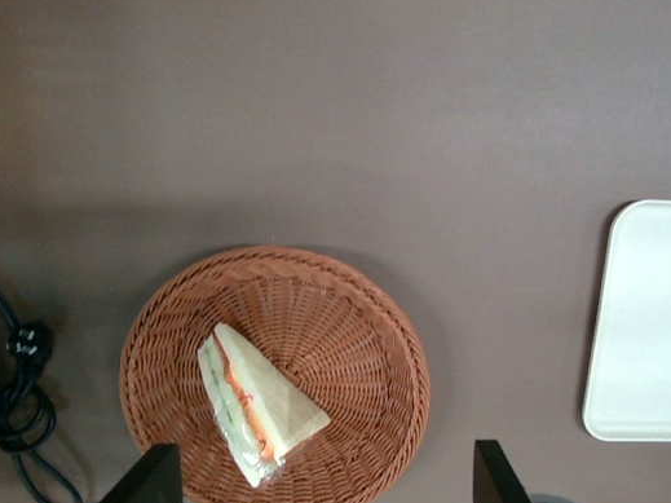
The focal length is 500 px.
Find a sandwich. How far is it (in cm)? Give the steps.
Location: (264, 415)
Opposite edges: (220, 427), (277, 369)
Apparent span = sqrt((277 - 220)^2 + (427 - 369)^2) = 81 px
Real span ≈ 7.5 cm
Depth = focal length * real span / apparent span = 500 * 7.5 / 81 = 46.3 cm
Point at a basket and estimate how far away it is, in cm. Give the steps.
Location: (335, 335)
Opposite edges: (173, 278), (380, 492)
Apparent span = sqrt((380 - 173)^2 + (492 - 278)^2) = 298 px
Real span ≈ 29.3 cm
Depth = focal length * real span / apparent span = 500 * 29.3 / 298 = 49.2 cm
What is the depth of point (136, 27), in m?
0.45
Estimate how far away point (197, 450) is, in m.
0.53
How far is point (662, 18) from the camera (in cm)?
45.8
